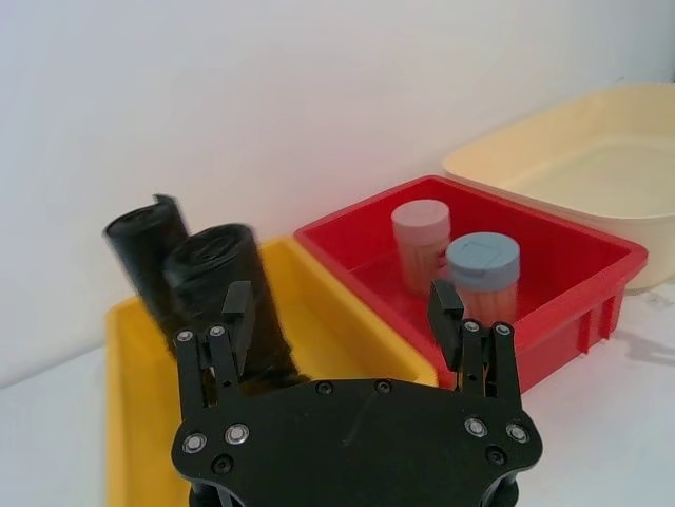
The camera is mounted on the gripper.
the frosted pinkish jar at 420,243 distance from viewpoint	14.3 inches
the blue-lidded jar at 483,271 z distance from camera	11.1 inches
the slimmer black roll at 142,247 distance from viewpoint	10.2 inches
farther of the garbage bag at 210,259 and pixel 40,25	Pixel 40,25
